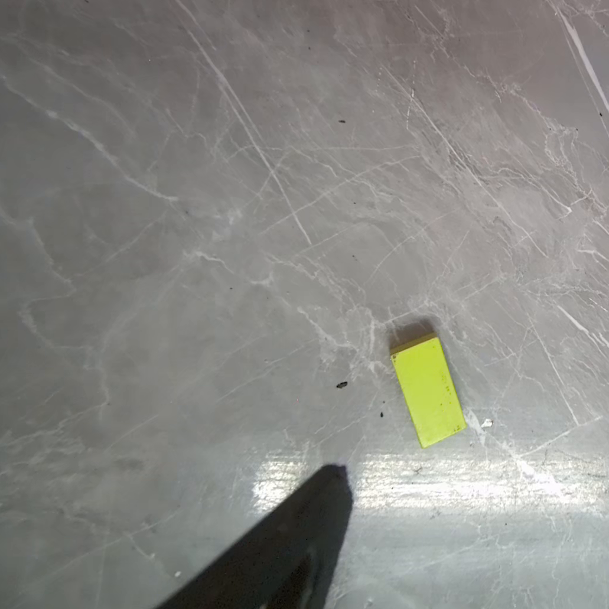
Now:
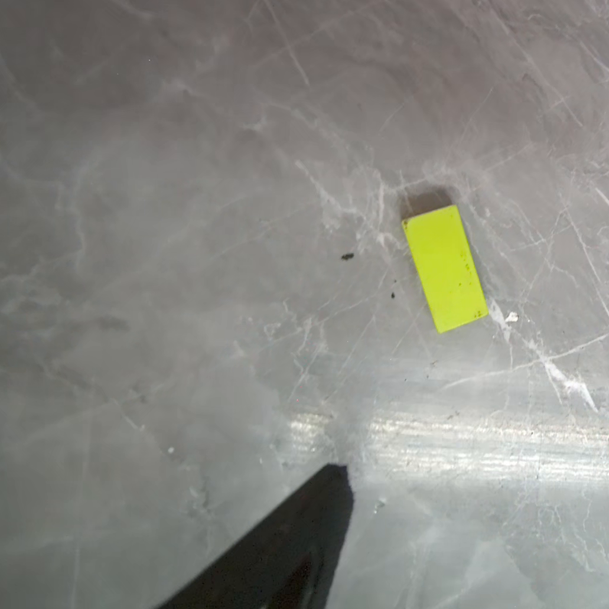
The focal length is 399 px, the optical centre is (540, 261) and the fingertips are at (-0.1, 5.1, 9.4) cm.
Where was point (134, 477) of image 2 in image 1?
[142, 602]
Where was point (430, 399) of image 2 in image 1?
[414, 503]
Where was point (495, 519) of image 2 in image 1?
[473, 606]
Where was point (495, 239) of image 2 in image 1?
[471, 357]
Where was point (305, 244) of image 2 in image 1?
[305, 378]
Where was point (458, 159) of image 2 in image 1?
[438, 292]
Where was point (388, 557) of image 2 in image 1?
out of view
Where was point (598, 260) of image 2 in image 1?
[561, 366]
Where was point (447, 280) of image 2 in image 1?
[430, 401]
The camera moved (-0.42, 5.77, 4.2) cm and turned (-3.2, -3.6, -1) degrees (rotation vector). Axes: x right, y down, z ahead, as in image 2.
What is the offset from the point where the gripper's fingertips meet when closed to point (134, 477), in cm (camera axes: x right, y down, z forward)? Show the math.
Same point in image 1: (142, 602)
Lens distortion: small
With the camera's turn undone = (142, 602) rotated by (3.2, 3.6, 1) degrees = (199, 542)
Parallax in x = 199 - 134 = 65 px
Pixels from centre = 199 - 540 = -341 px
Depth = (focal length × move right - pixels from centre × move ahead) / parallax = (399 × (-0.42) - (-341) × 4.2) / 65 = (-167.58 - (-1432.2)) / 65 = 1264.62 / 65 = 19.5 cm
Right of the camera ≈ -19.9 cm
Down from the camera ≈ 10.0 cm
Offset = (right, down, depth) - fingertips = (-19.9, 10.0, 19.5) - (-0.1, 5.1, 9.4) = (-19.8, 4.9, 10.1) cm
Between the fingers? no
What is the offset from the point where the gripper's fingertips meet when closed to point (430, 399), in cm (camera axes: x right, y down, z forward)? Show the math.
Same point in image 1: (414, 503)
Lens distortion: small, but non-square pixels can throw off triangulation
Estimated depth ≈ 23.4 cm
Right of the camera ≈ -6.5 cm
Down from the camera ≈ 7.6 cm
Offset = (right, down, depth) - fingertips = (-6.5, 7.6, 23.4) - (-0.1, 5.1, 9.4) = (-6.4, 2.5, 14.0) cm
Between the fingers? no
